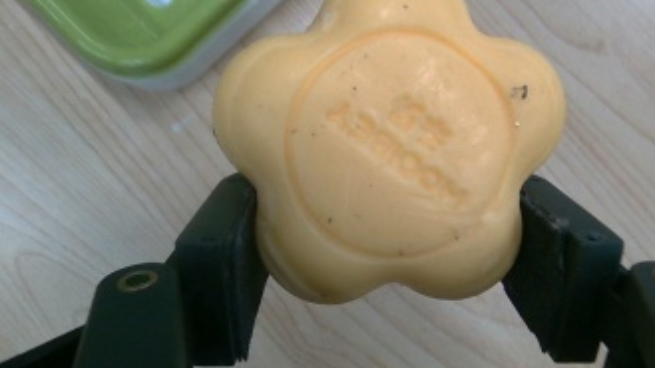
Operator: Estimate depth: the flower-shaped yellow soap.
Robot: 7 cm.
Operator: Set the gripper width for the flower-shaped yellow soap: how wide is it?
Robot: 6 cm.
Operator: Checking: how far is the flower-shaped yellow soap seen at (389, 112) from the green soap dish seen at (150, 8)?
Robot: 13 cm.
